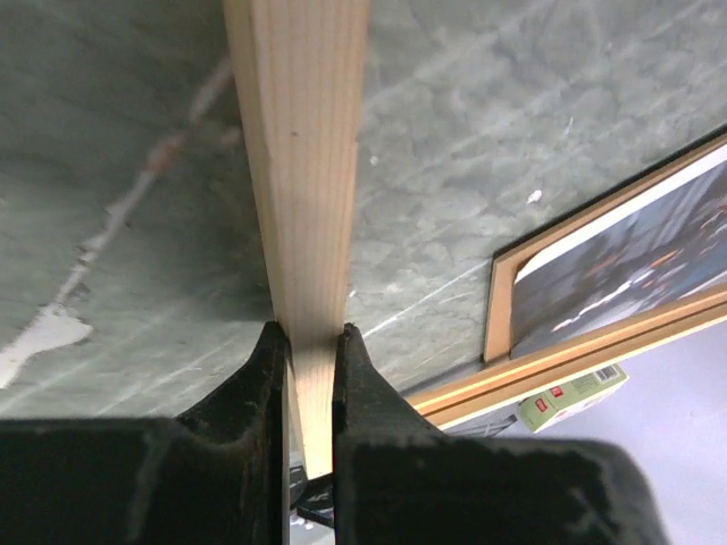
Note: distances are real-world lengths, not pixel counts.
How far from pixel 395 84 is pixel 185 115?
0.04 meters

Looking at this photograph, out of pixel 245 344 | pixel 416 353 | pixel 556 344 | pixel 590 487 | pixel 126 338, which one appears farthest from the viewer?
pixel 556 344

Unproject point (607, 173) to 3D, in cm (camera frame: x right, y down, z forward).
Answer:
(8.6, -3.5, 17.8)

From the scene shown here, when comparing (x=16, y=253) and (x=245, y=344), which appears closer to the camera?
(x=16, y=253)

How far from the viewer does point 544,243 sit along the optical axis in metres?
0.19

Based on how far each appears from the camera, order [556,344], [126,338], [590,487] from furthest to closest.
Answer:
[556,344] > [126,338] > [590,487]

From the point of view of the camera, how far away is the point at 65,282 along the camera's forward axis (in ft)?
0.32

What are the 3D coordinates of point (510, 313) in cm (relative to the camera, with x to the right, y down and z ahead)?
(7.3, 2.1, 24.7)

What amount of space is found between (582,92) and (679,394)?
580mm

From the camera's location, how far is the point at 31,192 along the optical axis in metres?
0.08

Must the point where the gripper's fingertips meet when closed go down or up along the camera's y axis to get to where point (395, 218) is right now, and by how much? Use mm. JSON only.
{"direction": "up", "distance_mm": 33}

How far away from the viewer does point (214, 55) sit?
76 millimetres

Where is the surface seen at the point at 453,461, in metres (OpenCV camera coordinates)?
(0.006, 0.012, 0.032)

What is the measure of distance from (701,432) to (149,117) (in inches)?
26.45

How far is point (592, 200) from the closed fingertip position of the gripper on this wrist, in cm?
11.9

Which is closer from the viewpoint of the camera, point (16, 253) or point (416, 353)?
point (16, 253)

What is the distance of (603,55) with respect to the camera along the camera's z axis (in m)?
0.12

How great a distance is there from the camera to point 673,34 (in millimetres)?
129

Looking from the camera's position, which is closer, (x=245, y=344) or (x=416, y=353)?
(x=245, y=344)

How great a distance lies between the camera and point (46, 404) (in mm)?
131

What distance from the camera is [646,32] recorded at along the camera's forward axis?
0.403 ft

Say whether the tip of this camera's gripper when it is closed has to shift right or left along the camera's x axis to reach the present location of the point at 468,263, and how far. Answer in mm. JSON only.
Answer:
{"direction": "right", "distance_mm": 52}

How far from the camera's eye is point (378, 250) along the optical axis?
0.15 meters

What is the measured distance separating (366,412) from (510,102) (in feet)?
0.27

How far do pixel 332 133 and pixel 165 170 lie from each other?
0.105 ft

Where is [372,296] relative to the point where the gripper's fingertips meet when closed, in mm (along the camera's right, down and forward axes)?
(16, -10, 22)

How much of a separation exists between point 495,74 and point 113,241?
8.9cm
